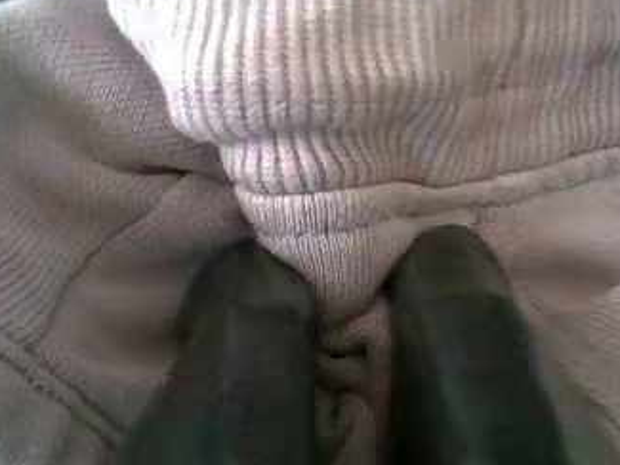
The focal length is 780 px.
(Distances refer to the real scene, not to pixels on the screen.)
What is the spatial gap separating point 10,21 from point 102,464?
5.1 cm

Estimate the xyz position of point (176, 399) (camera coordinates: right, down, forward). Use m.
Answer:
(-0.011, 0.014, 0.063)

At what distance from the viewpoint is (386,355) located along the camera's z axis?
7.8 centimetres

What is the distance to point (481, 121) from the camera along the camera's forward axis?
0.278 ft

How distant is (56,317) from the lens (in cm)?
7.8

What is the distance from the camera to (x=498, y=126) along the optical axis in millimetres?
87

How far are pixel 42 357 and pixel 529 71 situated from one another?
0.059 meters

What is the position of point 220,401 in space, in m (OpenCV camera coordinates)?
(-0.007, 0.013, 0.062)

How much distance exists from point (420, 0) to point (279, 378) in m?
0.037

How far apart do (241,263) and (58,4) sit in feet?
0.125

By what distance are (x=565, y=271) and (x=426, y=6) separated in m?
0.040

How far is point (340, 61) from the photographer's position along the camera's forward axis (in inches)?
2.82

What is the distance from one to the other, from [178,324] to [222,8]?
0.111 ft

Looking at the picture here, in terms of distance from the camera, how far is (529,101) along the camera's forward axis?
8.7cm

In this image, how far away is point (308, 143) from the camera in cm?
7.6

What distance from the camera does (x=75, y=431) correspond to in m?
0.076

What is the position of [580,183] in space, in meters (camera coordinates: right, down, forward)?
(0.033, -0.006, 0.096)

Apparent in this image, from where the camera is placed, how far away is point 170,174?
0.089 metres
